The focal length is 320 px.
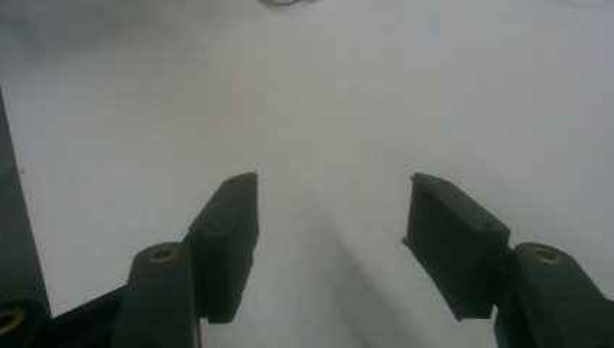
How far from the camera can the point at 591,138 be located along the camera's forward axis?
0.178 metres

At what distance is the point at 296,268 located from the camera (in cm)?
14.3

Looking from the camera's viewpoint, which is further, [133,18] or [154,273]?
[133,18]

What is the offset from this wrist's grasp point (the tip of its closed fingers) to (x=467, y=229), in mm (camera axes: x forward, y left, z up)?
(-40, -28, -6)

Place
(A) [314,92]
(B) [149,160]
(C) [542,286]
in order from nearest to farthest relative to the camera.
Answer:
(C) [542,286] < (B) [149,160] < (A) [314,92]

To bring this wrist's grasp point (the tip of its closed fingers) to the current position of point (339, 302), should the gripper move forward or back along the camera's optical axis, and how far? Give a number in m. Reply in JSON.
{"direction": "forward", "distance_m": 0.022}

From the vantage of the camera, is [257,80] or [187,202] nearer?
[187,202]

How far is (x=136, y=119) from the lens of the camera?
7.80 inches

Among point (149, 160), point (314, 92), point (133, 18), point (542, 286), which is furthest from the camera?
point (133, 18)

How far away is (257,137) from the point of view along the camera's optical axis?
186mm

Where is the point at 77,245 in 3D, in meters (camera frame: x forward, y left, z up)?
(0.153, 0.112, -0.035)

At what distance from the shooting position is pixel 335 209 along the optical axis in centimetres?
15.9

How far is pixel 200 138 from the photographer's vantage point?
7.37 inches

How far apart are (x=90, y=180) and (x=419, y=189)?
173 mm

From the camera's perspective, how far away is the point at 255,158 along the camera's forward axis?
0.583 ft

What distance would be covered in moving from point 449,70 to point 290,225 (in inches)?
6.05

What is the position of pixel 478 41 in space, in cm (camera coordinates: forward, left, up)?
(22.9, -12.6, 9.7)

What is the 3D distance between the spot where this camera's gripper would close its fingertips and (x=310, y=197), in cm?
5.1

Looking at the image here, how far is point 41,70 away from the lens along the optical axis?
9.02 inches

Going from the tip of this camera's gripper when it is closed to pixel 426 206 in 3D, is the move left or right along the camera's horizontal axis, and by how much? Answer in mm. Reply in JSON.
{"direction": "right", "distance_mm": 25}

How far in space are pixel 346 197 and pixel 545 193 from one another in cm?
10.1

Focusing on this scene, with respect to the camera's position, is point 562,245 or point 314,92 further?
point 314,92

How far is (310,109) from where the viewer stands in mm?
197

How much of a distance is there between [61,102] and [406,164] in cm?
22.6

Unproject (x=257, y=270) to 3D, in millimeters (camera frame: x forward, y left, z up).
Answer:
(143, 23, -44)

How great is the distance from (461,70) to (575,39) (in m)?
0.095

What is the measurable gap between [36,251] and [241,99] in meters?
0.134
